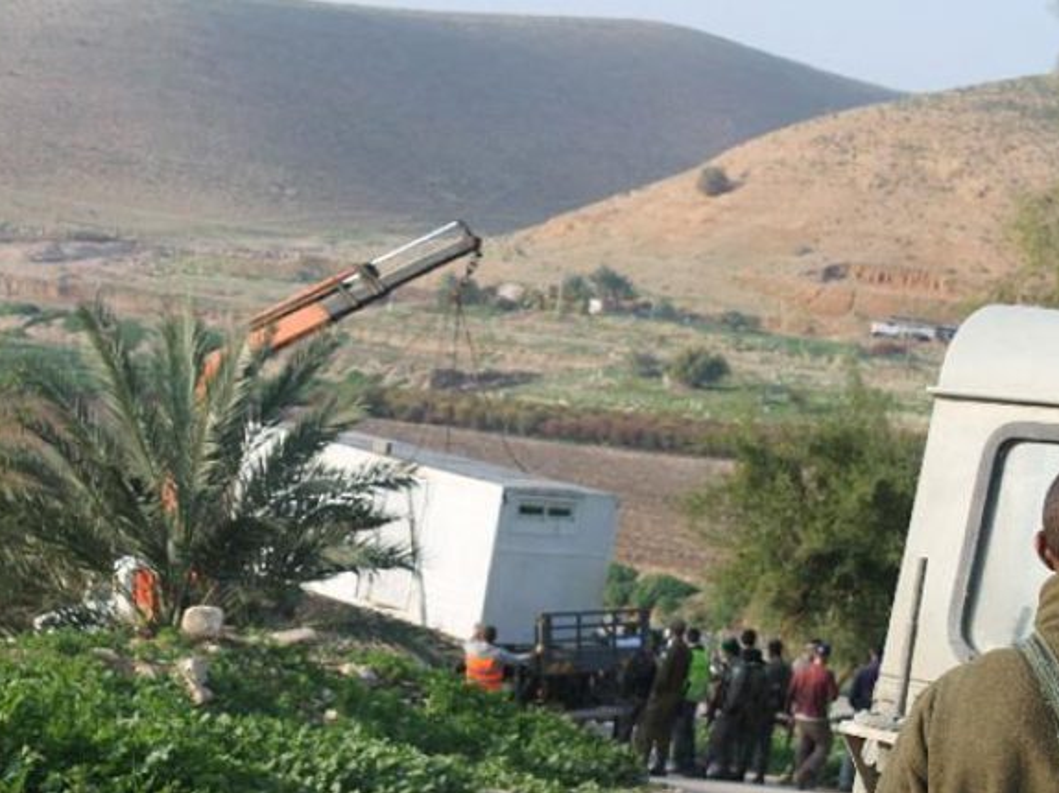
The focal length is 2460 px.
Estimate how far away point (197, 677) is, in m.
14.805
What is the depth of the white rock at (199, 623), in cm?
1738.3
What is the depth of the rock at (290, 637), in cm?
1956.2
